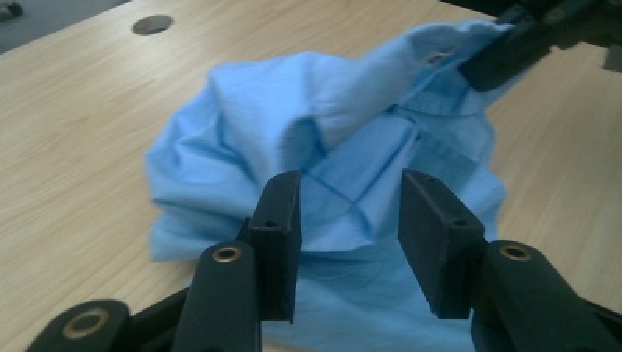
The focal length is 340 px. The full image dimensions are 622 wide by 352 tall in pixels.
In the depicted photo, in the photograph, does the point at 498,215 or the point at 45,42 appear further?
the point at 45,42

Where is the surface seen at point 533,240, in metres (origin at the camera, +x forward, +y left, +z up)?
(0.209, -0.141, -0.041)

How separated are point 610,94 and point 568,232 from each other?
16.5cm

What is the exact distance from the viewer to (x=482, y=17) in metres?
0.382

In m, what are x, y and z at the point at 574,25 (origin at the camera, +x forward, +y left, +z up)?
(0.150, -0.119, 0.068)

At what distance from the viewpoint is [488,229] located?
0.682ft

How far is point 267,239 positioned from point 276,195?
0.062 feet

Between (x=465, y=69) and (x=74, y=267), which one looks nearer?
(x=465, y=69)

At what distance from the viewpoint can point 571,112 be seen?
0.278 m

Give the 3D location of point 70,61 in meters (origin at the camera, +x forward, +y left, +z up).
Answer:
(0.370, 0.262, 0.125)

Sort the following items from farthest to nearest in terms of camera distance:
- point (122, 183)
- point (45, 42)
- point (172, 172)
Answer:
1. point (45, 42)
2. point (122, 183)
3. point (172, 172)

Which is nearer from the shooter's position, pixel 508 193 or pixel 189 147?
pixel 189 147

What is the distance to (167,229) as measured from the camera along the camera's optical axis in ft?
0.589

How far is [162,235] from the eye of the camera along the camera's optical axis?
178mm

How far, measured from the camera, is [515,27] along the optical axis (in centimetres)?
16.5

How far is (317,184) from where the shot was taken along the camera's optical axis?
166mm

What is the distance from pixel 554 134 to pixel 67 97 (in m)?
0.437

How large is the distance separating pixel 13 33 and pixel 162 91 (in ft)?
6.201

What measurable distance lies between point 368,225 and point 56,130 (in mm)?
297

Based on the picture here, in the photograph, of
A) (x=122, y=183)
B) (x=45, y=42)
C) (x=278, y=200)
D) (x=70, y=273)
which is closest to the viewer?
(x=278, y=200)

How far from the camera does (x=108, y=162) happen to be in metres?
0.272

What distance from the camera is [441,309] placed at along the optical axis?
2.98 inches
